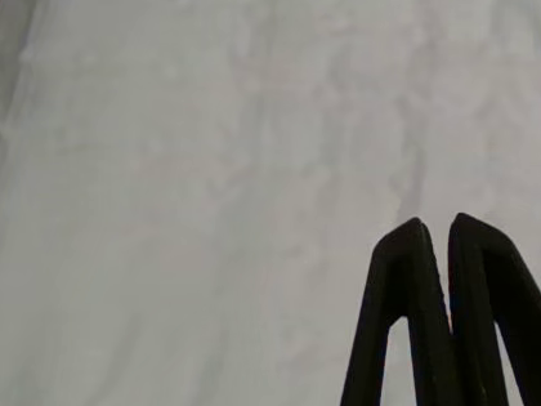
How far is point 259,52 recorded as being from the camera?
2.244ft

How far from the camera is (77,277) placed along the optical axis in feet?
2.025

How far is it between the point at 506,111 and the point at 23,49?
15.18 inches

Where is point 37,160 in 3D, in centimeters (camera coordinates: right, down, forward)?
(-17.3, -3.0, 65.6)

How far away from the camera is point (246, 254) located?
61.9 centimetres

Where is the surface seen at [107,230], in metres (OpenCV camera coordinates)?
(-0.118, 0.021, 0.631)

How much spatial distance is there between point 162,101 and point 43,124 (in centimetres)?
9.2

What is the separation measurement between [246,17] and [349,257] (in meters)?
0.220

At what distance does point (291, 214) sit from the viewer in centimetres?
62.9

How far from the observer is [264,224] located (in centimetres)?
62.7

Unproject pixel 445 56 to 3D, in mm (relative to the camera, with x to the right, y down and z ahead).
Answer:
(142, -118, 676)

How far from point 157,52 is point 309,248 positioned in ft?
0.668

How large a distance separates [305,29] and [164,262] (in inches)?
8.80

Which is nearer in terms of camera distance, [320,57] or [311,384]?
[311,384]

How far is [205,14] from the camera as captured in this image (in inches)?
27.52

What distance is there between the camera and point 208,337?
0.595 m

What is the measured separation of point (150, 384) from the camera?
58.3 cm

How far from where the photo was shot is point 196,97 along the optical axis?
2.203ft

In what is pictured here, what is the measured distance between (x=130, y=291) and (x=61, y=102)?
0.544 ft
